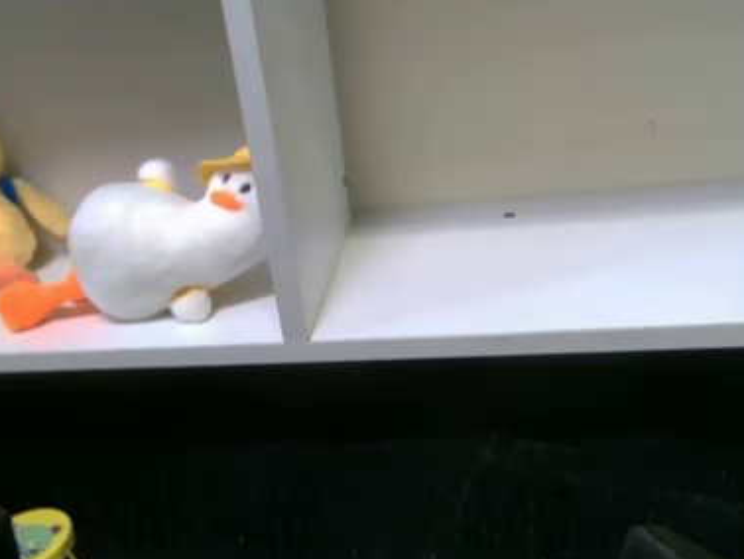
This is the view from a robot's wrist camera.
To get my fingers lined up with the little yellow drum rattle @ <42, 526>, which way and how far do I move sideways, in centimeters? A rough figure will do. Estimate: 15 centimeters to the left.
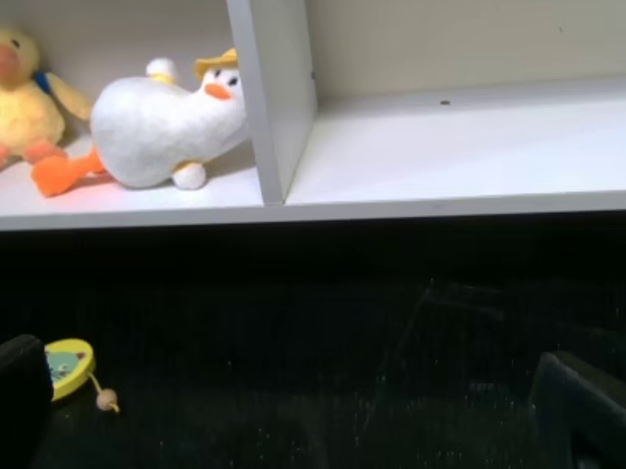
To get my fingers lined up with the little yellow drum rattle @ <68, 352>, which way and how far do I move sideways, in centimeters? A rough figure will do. Estimate: 16 centimeters to the left.
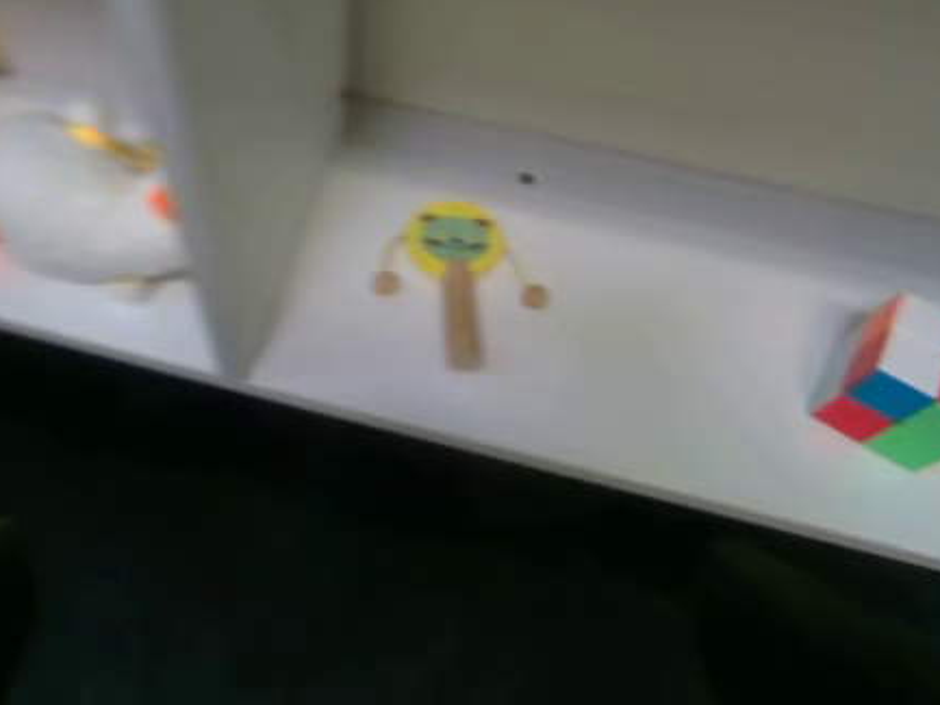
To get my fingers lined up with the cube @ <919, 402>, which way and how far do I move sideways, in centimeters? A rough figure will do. Estimate: 22 centimeters to the right.
